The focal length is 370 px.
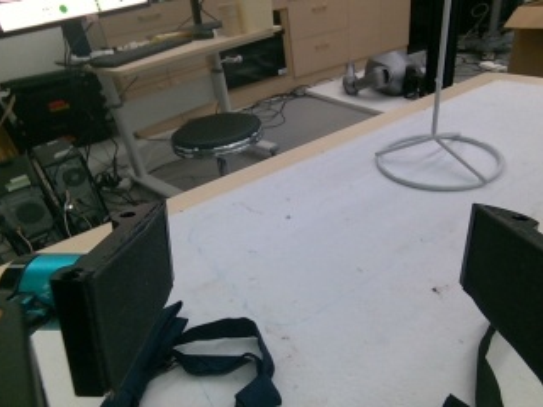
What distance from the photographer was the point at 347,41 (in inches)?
120.21

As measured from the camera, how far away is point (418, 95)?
2402 millimetres

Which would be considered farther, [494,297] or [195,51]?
[195,51]

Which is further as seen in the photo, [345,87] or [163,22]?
[345,87]

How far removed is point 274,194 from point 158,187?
143.3 centimetres

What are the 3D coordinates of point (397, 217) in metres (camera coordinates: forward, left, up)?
(0.346, -0.120, -0.014)

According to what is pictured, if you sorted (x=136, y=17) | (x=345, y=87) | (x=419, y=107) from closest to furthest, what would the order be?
(x=419, y=107) → (x=136, y=17) → (x=345, y=87)

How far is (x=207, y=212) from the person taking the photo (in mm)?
402

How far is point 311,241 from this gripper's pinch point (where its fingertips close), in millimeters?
225

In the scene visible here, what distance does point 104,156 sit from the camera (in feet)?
7.793

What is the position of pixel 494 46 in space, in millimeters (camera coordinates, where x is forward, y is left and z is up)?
(3028, -1878, 1321)

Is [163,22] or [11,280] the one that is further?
[163,22]

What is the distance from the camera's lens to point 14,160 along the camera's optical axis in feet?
4.896

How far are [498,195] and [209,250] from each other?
283 mm

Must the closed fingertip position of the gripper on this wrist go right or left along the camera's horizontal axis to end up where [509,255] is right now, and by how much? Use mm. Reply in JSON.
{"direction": "right", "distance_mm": 41}

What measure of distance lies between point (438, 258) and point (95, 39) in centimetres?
253.9

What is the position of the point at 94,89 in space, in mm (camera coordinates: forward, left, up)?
(2432, 1161, 751)

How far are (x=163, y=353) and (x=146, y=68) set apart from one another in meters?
1.241

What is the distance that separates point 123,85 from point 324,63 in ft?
5.265

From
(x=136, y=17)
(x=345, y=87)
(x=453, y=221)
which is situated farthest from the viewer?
(x=345, y=87)

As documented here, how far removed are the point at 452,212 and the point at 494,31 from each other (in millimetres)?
3461

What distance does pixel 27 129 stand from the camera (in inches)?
93.61

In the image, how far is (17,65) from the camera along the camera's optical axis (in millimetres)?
2452

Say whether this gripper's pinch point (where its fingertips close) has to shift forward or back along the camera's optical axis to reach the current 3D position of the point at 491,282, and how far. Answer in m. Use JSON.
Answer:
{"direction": "back", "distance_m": 0.026}

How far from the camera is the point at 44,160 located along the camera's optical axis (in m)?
1.492

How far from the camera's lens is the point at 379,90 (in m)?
2.535

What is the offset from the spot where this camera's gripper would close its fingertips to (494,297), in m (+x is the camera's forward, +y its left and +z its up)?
(-0.027, -0.041, -0.015)
